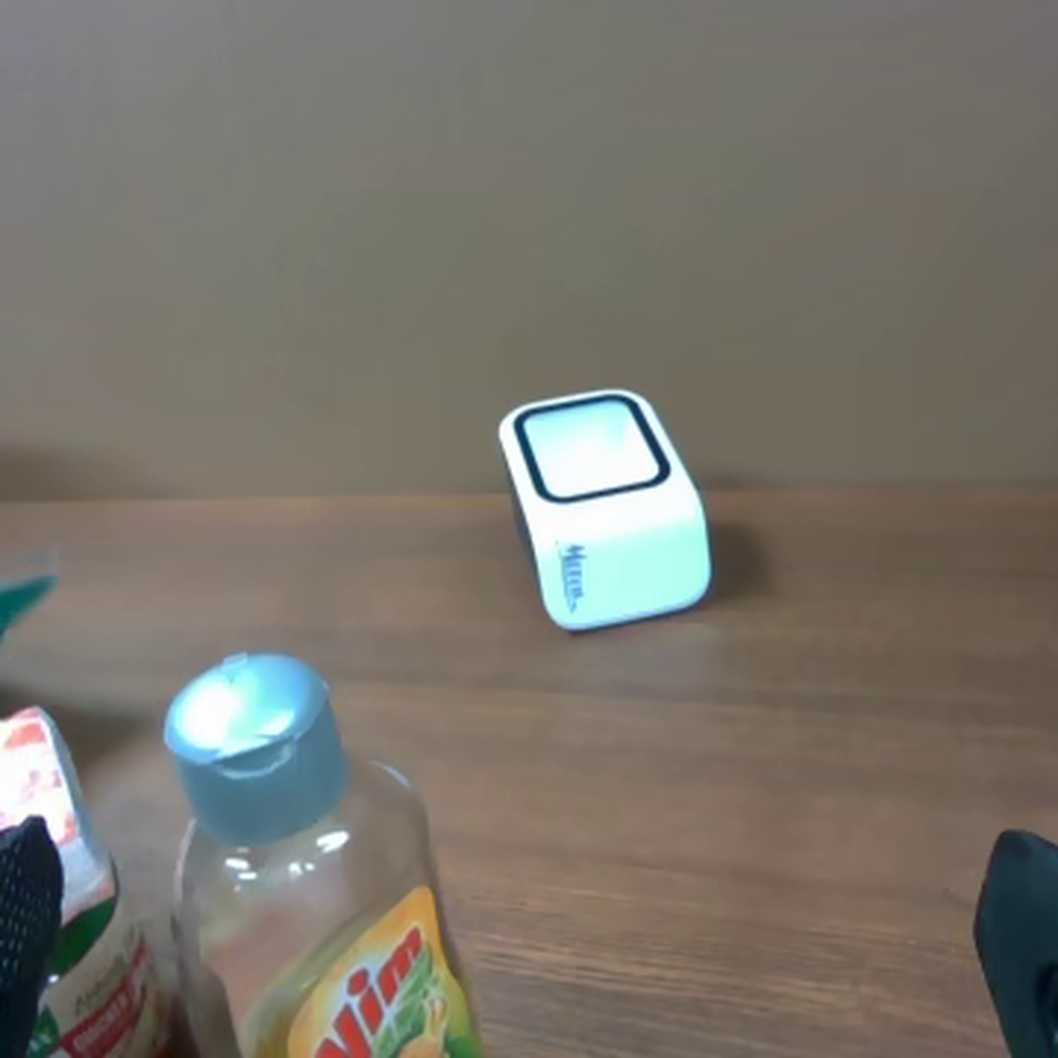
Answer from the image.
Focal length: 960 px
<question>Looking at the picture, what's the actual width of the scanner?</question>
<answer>About 93mm, judging by the image.</answer>
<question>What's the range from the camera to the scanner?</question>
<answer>488mm from the camera.</answer>
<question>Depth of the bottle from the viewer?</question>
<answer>The bottle sits about 184mm away.</answer>
